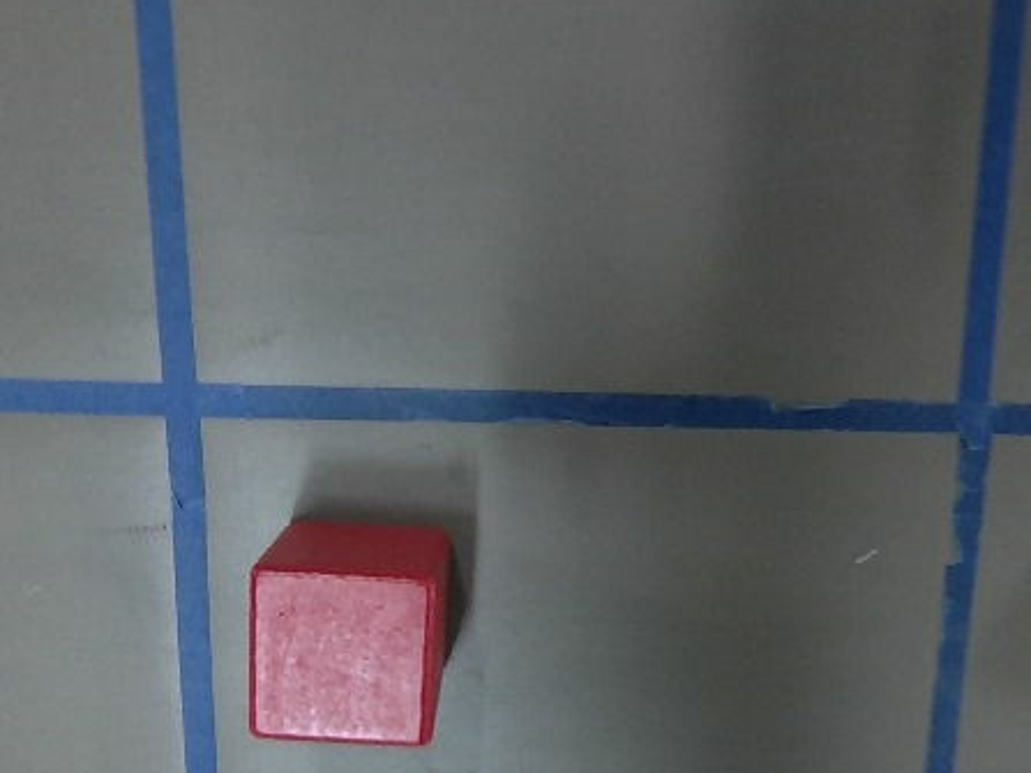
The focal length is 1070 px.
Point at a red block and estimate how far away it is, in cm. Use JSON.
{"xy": [347, 594], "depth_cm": 28.0}
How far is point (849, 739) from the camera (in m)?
0.349
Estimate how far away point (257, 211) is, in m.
0.304
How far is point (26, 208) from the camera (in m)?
0.301
